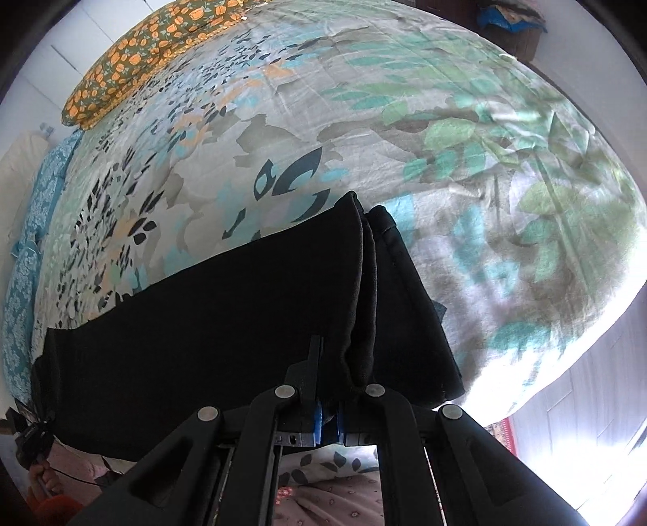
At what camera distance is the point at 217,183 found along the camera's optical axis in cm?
23.1

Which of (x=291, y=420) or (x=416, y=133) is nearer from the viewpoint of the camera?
(x=291, y=420)

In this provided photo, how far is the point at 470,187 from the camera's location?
0.160m

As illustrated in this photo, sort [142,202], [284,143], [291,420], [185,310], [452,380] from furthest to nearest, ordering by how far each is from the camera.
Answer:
[142,202] > [284,143] > [185,310] > [452,380] > [291,420]

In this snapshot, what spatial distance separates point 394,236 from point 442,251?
0.035 meters

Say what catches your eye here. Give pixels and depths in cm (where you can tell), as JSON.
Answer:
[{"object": "leaf-patterned sheet", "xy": [465, 142], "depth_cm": 17.0}, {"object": "orange floral pillow", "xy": [138, 53]}]

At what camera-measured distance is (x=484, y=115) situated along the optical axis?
0.172 m

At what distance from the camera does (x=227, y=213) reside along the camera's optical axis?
0.699 ft

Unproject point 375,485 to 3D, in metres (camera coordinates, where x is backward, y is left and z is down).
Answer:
(-0.134, -0.036, 0.152)

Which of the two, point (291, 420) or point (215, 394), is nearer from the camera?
point (291, 420)

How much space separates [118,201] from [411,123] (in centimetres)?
45.7

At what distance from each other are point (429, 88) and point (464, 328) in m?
0.248

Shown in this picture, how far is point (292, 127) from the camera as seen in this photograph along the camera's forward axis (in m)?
0.228

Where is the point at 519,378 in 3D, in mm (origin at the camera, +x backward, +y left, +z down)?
(-118, -127, 66)

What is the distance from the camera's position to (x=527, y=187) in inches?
5.70

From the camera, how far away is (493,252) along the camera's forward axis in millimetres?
145

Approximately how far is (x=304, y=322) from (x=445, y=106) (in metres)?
0.242

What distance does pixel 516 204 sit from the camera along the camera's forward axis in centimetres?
14.6
